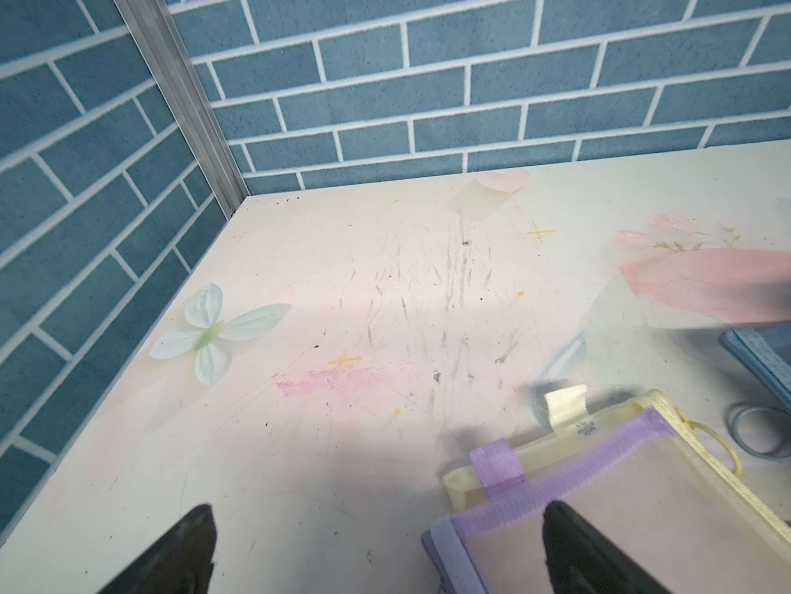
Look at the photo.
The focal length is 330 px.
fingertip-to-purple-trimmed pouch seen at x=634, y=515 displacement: right by 11.4 cm, then down by 5.2 cm, then forward by 3.3 cm
